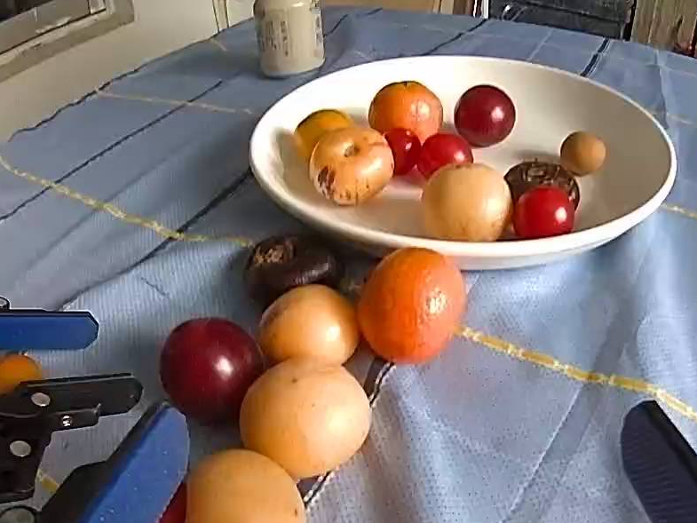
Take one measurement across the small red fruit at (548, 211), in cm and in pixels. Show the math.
True size: about 2.9 cm
Edges: (513, 211), (574, 211)
Size in the image = 574 - 513 = 61 px
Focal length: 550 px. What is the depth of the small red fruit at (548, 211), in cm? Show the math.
Distance from the camera = focal length * true size / size in the image = 550 * 2.9 / 61 = 26.1 cm
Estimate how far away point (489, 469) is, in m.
0.185
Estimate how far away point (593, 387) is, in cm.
21.0
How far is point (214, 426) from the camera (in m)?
0.200
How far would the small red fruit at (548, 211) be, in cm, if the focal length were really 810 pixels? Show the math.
Distance from the camera = focal length * true size / size in the image = 810 * 2.9 / 61 = 38.5 cm
